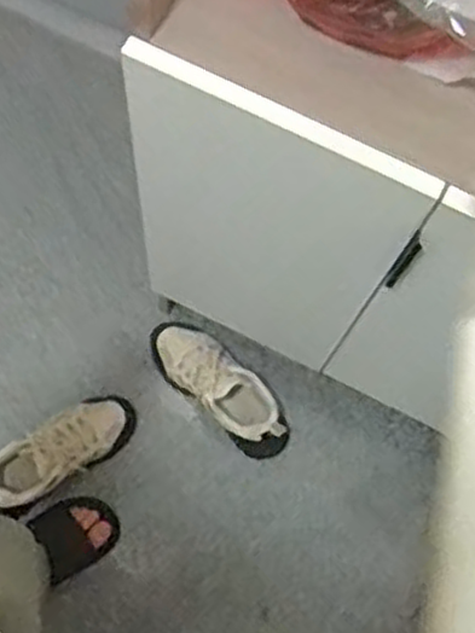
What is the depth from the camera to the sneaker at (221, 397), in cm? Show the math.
Edges: (156, 327), (286, 446)
Actual size parallel to the image plane ≈ 29.7 cm
Size in the image = √((286 − 156)² + (446 − 327)²) = 176 px
Focal length ≈ 850 px
Distance from the camera = focal length × actual size ÷ size in the image = 850 × 29.7 ÷ 176 = 143.4 cm
